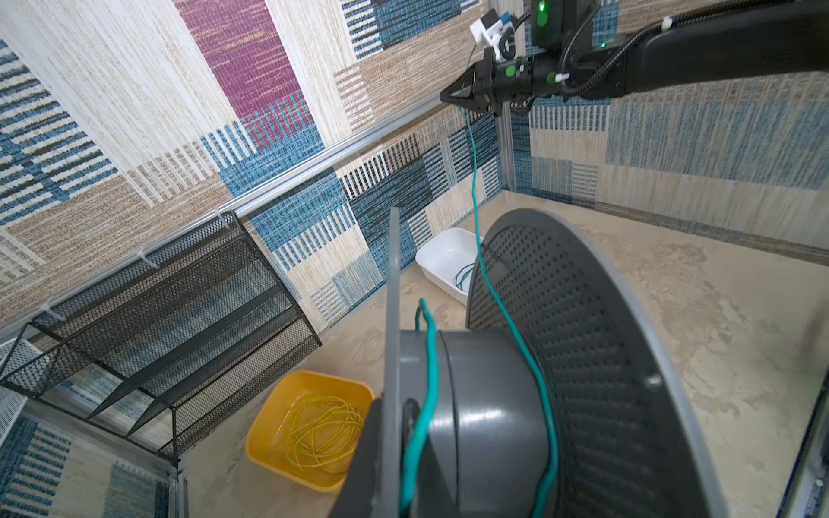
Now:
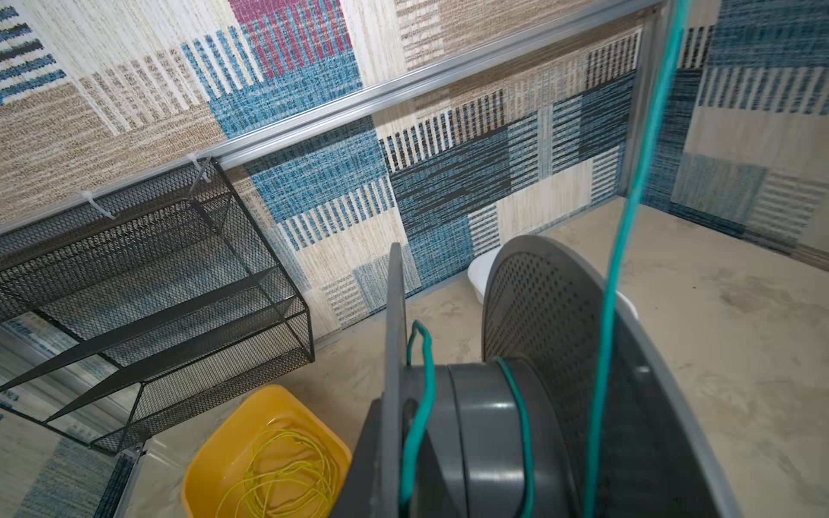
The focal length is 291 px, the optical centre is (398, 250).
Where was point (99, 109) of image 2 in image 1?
[140, 190]
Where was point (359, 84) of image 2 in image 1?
[321, 144]
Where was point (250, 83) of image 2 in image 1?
[248, 155]
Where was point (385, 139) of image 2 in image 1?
[342, 177]
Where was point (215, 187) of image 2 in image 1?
[232, 232]
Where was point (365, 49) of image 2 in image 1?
[323, 122]
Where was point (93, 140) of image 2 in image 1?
[134, 213]
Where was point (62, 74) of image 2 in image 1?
[115, 170]
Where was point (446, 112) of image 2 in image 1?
[380, 153]
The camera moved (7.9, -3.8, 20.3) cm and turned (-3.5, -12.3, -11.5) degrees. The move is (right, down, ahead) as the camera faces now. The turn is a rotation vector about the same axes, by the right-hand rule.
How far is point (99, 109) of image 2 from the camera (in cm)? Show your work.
Same point in image 1: (140, 190)
Lens distortion: small, but non-square pixels can throw off triangulation
Depth ~ 36.2 cm
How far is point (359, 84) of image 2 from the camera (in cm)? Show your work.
Same point in image 1: (321, 144)
Lens distortion: small, but non-square pixels can throw off triangulation
Depth ~ 44.7 cm
